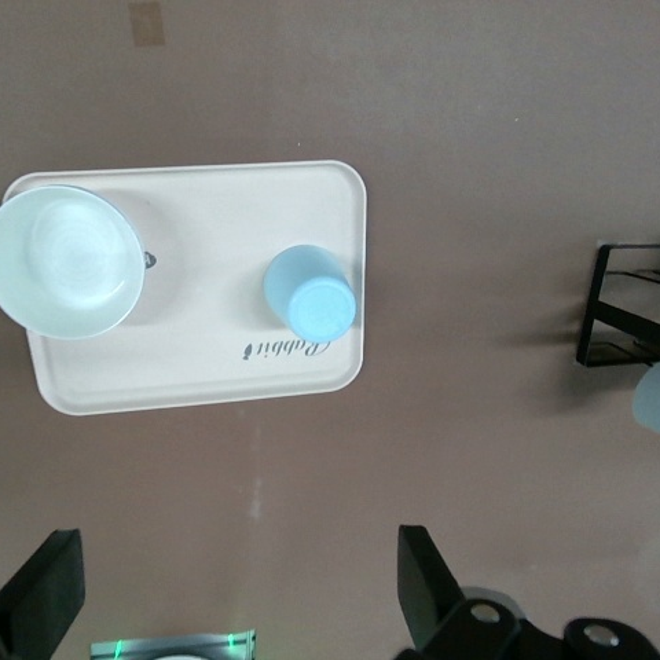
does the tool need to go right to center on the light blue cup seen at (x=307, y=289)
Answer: yes
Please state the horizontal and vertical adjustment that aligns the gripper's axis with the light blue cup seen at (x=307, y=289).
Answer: right 3.3 cm / up 7.6 cm
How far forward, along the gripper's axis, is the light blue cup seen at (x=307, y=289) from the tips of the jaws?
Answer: around 25.2 cm
